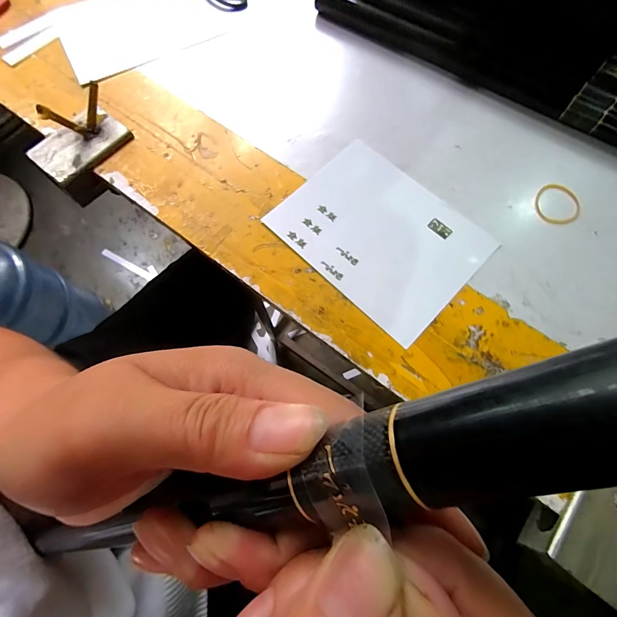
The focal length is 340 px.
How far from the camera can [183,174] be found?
0.318 metres

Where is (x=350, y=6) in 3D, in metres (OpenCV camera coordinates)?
(0.045, -0.325, 0.370)

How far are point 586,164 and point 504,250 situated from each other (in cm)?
12.8

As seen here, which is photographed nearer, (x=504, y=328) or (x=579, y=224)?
(x=504, y=328)

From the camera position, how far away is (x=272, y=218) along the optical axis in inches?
11.91

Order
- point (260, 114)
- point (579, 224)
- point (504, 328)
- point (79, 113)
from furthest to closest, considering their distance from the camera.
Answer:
point (260, 114) → point (79, 113) → point (579, 224) → point (504, 328)

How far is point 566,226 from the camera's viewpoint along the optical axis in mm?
302

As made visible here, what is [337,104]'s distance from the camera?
0.421m

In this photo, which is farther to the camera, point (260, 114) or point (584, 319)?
point (260, 114)

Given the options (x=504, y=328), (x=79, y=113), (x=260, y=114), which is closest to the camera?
(x=504, y=328)

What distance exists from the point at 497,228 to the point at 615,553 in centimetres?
24.2

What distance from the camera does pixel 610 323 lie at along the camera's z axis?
0.904 ft

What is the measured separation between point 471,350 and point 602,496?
0.125 meters

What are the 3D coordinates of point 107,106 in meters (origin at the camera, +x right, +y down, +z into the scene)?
(-0.201, -0.202, 0.344)

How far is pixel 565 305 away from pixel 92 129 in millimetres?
445

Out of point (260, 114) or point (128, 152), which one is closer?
point (128, 152)

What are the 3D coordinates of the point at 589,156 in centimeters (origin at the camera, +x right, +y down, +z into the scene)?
(26.4, -14.3, 32.3)

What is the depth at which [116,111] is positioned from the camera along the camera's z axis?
34.2 cm

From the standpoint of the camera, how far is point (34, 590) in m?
0.198

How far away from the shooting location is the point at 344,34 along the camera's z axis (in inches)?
14.97

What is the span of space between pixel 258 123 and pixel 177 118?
0.134 meters

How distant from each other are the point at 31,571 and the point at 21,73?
0.453m

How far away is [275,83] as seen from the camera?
425 mm
